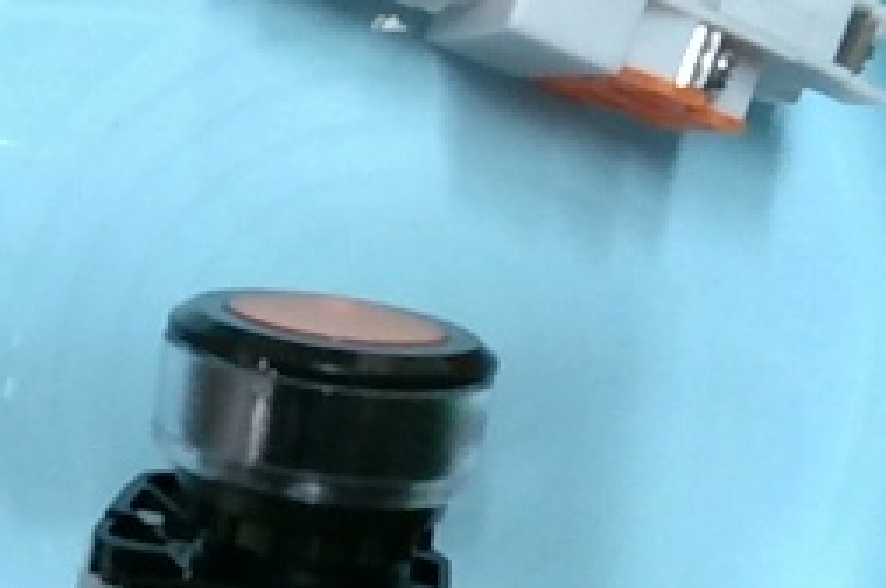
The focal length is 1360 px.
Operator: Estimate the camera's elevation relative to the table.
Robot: Approx. 179 mm.
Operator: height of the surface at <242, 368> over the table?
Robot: Approx. 40 mm.
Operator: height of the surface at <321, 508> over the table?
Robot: Approx. 44 mm.
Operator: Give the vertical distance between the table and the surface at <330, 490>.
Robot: Approx. 45 mm.
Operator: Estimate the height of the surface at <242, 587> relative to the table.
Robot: Approx. 44 mm.
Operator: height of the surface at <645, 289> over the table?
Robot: Approx. 0 mm.
